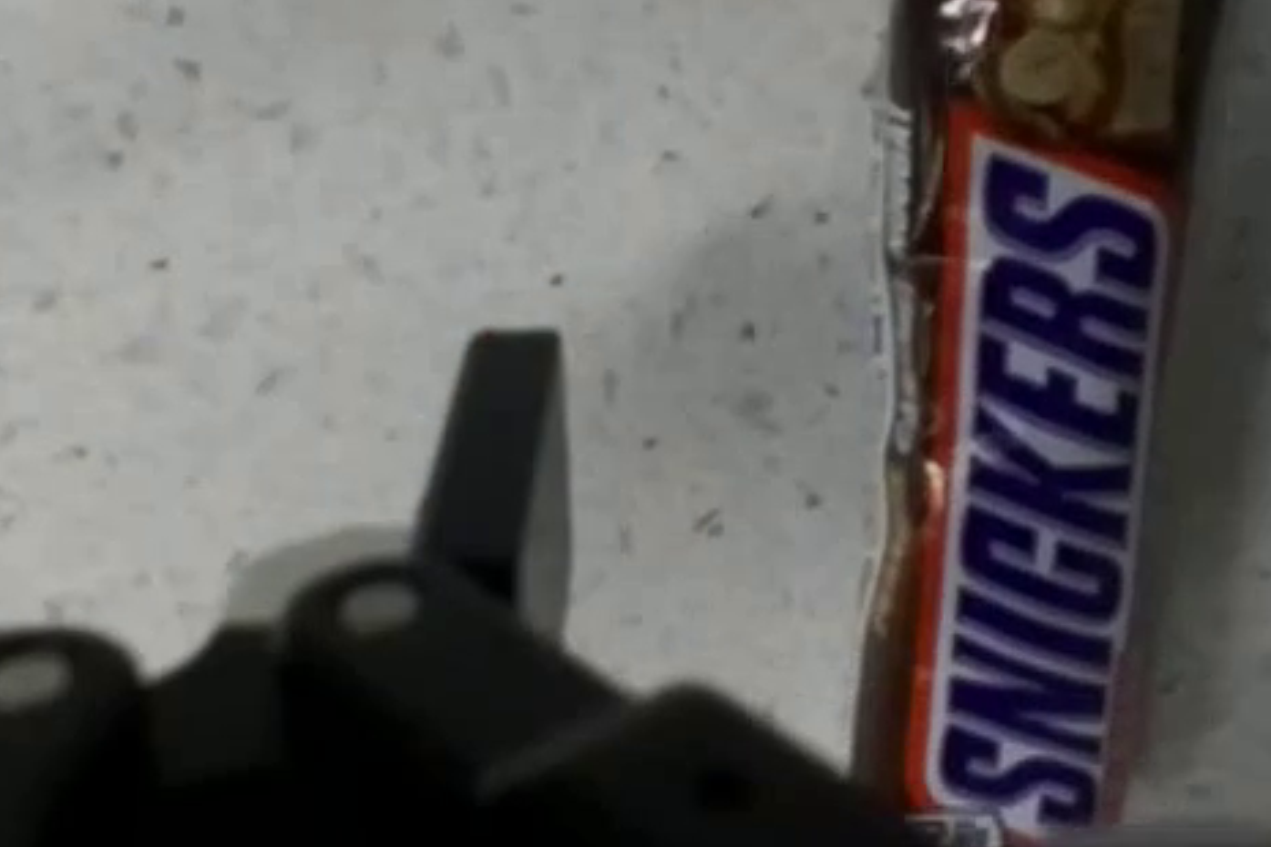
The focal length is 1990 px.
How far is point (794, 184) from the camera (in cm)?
21.7
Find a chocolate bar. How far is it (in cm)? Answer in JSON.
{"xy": [1053, 6], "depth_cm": 19.1}
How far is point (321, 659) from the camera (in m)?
0.109
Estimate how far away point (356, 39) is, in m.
0.211
